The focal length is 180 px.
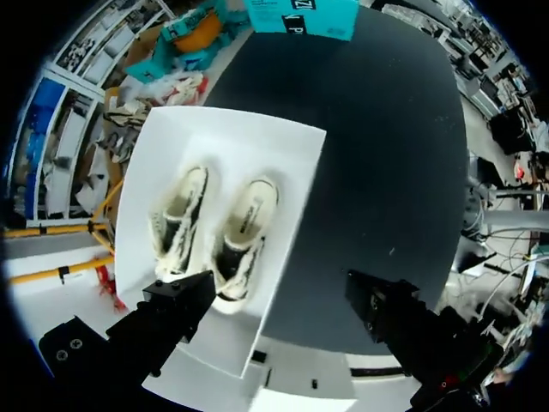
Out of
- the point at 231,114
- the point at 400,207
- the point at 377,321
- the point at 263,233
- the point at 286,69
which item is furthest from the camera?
the point at 286,69

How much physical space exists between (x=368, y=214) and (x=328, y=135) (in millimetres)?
167

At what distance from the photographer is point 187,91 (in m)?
1.08

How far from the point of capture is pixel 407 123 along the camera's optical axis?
0.29 m

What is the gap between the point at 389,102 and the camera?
0.30 meters

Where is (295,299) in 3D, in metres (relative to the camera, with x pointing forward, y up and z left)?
(0.322, -0.169, -0.030)

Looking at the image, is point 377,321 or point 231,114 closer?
point 377,321

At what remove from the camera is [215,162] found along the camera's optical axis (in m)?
0.35

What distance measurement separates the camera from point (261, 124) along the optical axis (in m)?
0.22

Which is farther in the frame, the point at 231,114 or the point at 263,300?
the point at 263,300

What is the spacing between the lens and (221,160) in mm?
344

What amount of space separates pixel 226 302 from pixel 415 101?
1.983 feet

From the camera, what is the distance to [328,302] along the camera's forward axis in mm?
314

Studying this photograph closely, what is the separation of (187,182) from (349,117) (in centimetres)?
35.3

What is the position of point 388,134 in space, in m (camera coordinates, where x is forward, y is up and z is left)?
(0.302, 0.159, -0.223)

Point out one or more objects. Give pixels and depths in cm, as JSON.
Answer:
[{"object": "cream-and-black canvas shoes", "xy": [244, 234], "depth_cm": 31.2}, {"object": "white open-topped box", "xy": [300, 172], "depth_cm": 32.3}]

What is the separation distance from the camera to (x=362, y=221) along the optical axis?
1.013 ft

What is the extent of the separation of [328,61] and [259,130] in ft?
0.99
